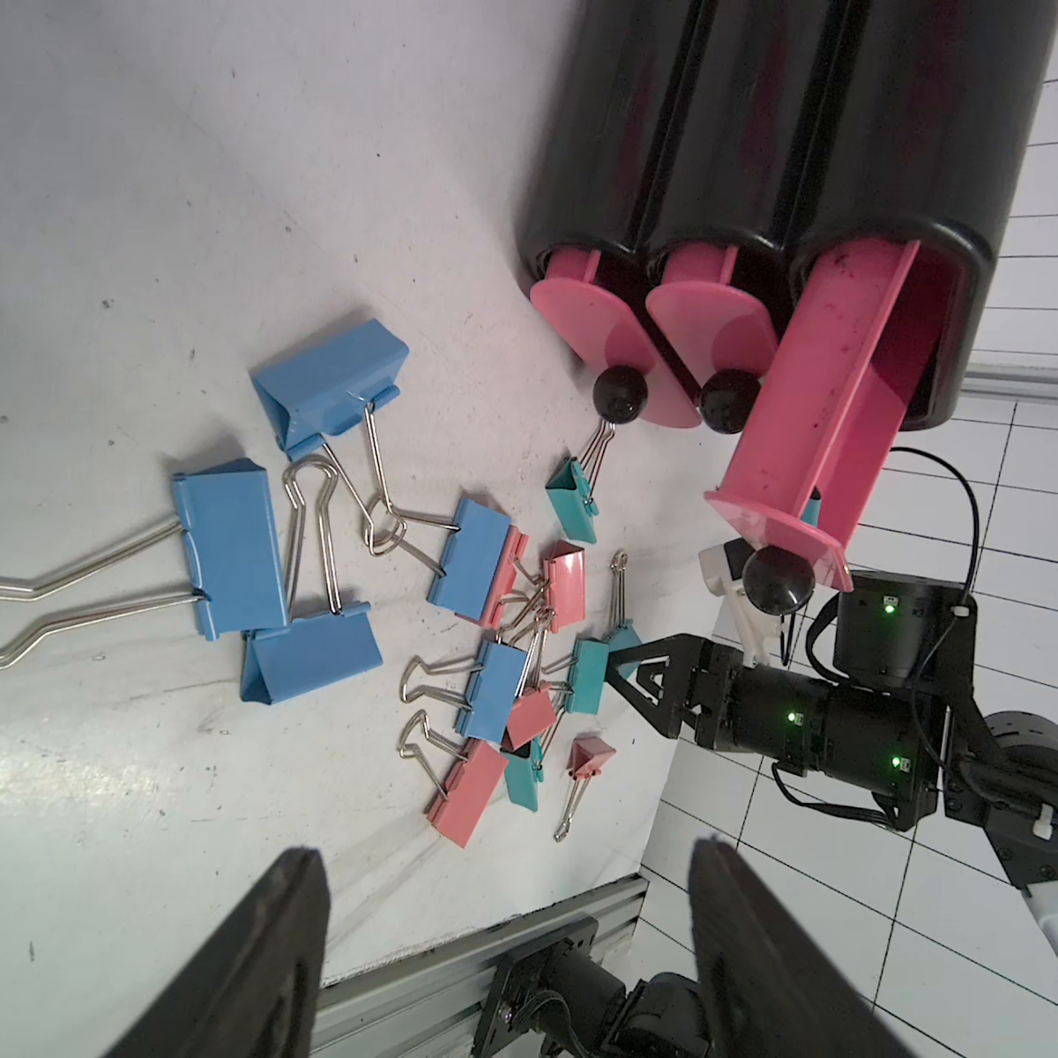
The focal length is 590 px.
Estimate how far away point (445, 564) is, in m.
0.286
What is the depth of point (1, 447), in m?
0.143
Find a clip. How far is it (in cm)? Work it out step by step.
Pixel: (317, 391)
Edges: (269, 419), (407, 356)
Size in pixels = √((407 - 269)² + (419 - 356)²) = 152 px
Physical size ≈ 5.2 cm
Distance = focal length × physical size / size in pixels = 590 × 5.2 / 152 = 20.2 cm
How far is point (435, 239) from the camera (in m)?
0.243
